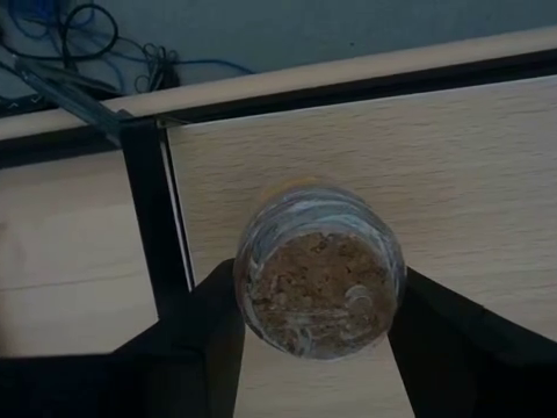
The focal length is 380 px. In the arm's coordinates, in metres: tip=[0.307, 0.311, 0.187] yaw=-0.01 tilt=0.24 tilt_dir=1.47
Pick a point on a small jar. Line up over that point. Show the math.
Small jar: pixel (319, 268)
Where the gripper would land: (319, 278)
Offset right in the picture: about -0.003 m
Offset up in the picture: about 0.010 m
Picture right, in the arm's axes = (cos(yaw), sin(yaw)) = (cos(-0.01), sin(-0.01)) = (1.000, -0.010)
Picture up, in the arm's axes = (-sin(yaw), cos(yaw)) = (0.010, 1.000)
Move = offset right * picture right + offset up * picture up = -0.003 * (1.000, -0.010) + 0.010 * (0.010, 1.000) = (-0.003, 0.010) m
New position = tip + move = (0.307, 0.311) + (-0.003, 0.010) = (0.304, 0.321) m
Length of the move = sqrt((-0.003)^2 + 0.010^2) = 0.010 m
Lined up to begin with (within 0.02 m)? 0.010 < 0.02, so yes
